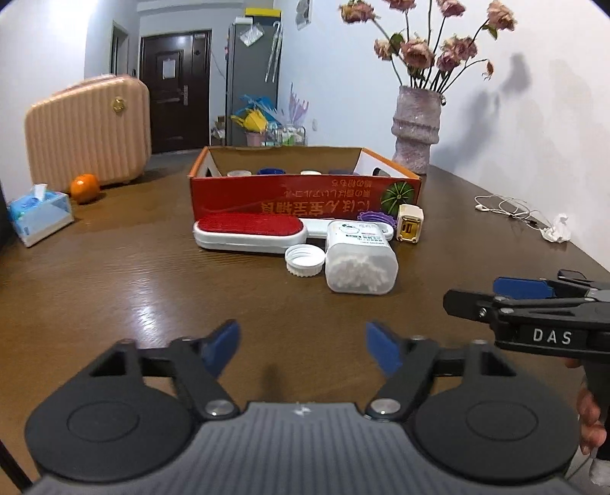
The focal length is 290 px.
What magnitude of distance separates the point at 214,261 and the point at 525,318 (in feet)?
0.94

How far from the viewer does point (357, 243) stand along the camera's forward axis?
263 mm

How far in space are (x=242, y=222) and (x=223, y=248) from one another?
38 millimetres

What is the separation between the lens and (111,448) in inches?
1.42

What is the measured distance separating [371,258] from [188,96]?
4.87 metres

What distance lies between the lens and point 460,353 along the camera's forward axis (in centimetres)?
8.2

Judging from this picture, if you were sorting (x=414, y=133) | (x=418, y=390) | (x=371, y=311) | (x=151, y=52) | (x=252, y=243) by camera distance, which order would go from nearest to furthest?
1. (x=418, y=390)
2. (x=371, y=311)
3. (x=252, y=243)
4. (x=414, y=133)
5. (x=151, y=52)

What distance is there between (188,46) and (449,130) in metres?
4.59

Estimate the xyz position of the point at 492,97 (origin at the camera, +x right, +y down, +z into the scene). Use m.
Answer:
(0.544, -0.453, 0.597)

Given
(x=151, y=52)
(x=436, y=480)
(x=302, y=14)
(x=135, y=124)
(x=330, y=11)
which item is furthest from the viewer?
(x=151, y=52)

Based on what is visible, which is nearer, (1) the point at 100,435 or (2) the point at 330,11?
(1) the point at 100,435

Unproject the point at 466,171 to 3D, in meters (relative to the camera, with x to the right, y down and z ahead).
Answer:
(0.513, -0.260, 0.766)

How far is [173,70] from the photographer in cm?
356.5

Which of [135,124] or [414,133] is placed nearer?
[135,124]

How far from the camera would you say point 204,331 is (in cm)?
21.4

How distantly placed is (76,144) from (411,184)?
652 mm

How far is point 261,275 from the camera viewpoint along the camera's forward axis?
0.28 meters

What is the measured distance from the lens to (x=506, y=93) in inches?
21.45

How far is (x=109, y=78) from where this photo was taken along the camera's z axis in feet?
1.40

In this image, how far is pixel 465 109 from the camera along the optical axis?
706 millimetres

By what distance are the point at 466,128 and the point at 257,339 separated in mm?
880

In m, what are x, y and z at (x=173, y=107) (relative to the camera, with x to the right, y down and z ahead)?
(-2.148, -2.413, 3.890)
